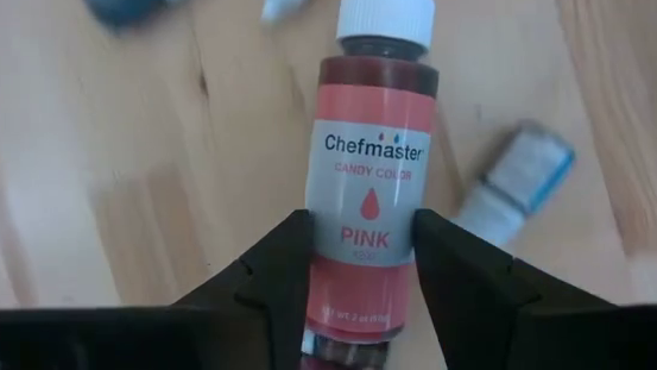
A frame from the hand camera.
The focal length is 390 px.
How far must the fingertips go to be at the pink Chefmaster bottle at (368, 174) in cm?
2.1

